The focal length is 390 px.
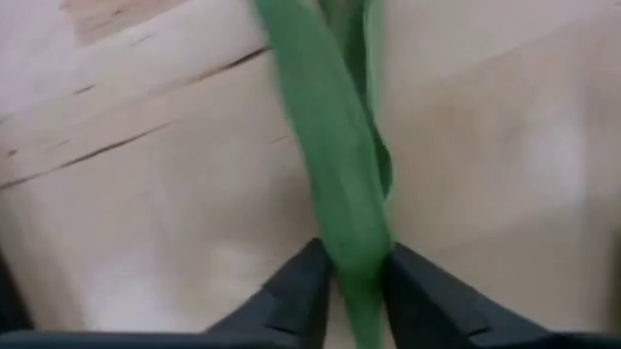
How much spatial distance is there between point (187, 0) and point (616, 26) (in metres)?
0.099

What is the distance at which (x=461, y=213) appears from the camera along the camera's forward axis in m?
0.094

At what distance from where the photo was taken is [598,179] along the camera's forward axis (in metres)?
0.088

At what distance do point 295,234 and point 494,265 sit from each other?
0.167 feet

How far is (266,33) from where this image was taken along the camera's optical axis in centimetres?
9.0

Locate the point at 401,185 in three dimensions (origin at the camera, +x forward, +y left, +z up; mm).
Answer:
(92, -22, -3)

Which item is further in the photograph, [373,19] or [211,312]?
[211,312]

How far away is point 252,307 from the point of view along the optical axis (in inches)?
2.56

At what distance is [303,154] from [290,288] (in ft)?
0.108

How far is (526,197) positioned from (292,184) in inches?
2.24

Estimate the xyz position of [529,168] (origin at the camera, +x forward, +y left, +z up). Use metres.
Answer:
(0.090, -0.053, 0.001)

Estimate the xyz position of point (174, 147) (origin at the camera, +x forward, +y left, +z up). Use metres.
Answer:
(0.101, 0.035, 0.007)

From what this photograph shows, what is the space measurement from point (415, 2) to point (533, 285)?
2.95 inches

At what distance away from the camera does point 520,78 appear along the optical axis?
0.288 feet

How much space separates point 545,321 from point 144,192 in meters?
0.110

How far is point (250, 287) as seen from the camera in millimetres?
104

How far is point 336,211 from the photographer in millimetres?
91

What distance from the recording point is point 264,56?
9.1 cm

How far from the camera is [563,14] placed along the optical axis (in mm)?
85
